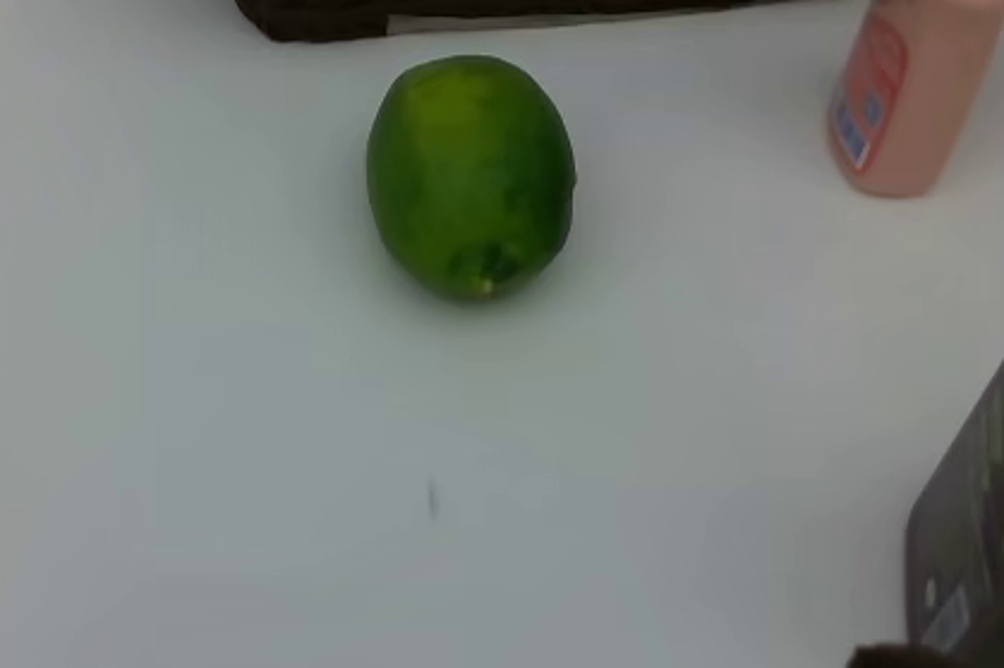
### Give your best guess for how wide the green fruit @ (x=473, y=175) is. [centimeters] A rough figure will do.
around 6 centimeters

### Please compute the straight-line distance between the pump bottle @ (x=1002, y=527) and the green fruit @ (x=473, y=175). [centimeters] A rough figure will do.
around 17 centimeters

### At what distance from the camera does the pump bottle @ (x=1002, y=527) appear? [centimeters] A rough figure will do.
around 32 centimeters

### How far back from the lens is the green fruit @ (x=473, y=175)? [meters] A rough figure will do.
around 0.42 meters

